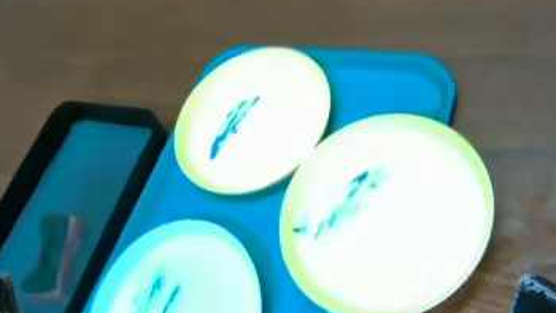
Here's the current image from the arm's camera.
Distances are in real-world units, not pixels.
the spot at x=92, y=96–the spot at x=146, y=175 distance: 20.2 centimeters
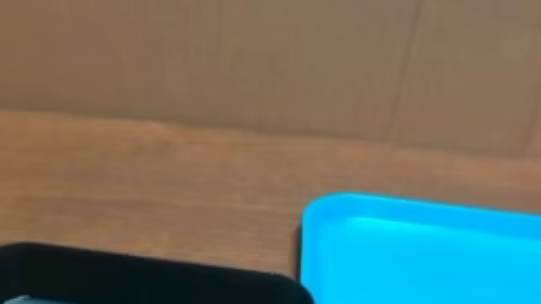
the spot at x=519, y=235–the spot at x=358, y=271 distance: 15.3 centimeters
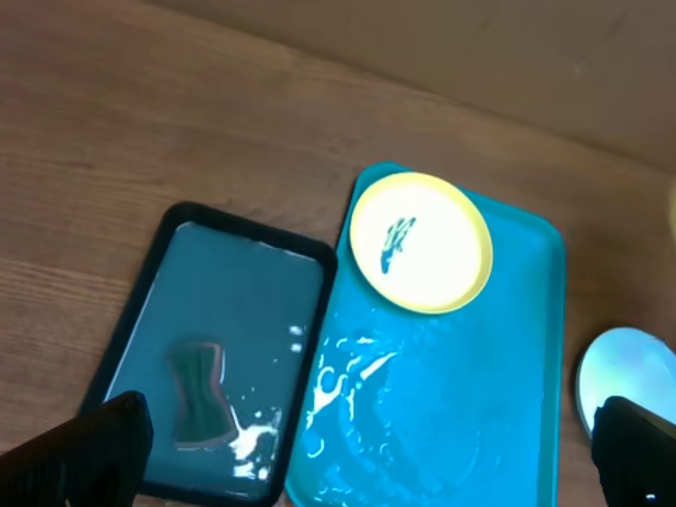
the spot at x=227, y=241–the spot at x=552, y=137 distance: 53.1 centimeters
